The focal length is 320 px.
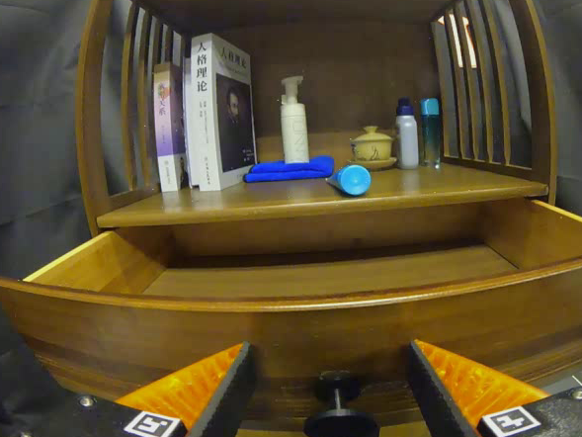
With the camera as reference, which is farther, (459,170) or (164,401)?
(459,170)

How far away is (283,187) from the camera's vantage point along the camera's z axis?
43.3 cm

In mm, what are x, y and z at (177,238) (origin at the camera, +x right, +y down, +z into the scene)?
(-180, 37, 488)

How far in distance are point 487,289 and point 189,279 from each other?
1.231 feet

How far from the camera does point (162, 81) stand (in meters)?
0.443

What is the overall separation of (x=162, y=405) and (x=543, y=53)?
45.9cm

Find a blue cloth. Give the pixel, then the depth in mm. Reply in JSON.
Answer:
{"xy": [290, 169], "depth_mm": 498}

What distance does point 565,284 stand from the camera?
13.0 centimetres

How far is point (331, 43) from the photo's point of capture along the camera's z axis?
572mm

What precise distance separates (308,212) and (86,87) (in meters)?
0.304

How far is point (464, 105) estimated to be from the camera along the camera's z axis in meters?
0.486

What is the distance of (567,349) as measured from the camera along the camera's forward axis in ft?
0.467

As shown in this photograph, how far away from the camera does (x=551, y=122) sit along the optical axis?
0.257m

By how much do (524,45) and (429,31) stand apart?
372mm

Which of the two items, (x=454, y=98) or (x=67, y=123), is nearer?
(x=454, y=98)

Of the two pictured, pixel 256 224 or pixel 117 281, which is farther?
pixel 256 224

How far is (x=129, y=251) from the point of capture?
1.209 feet

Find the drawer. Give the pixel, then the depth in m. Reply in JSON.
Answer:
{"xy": [328, 307], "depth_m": 0.141}

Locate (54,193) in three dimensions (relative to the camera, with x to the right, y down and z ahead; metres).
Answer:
(-0.690, -0.077, 0.750)

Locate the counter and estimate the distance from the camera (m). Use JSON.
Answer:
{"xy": [318, 197], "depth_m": 0.347}
